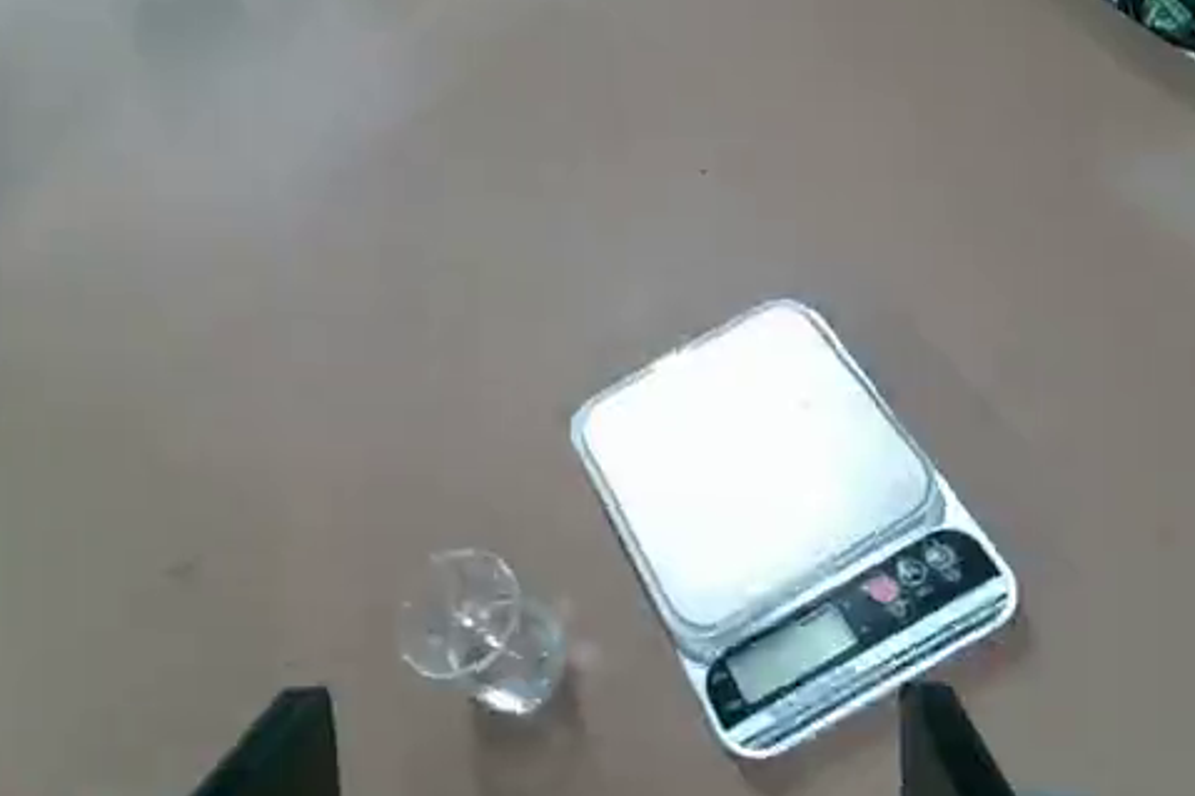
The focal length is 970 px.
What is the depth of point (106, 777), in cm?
49.6
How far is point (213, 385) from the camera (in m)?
0.639
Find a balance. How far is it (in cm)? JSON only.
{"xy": [807, 552], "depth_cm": 43.8}
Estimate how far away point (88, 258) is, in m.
0.753
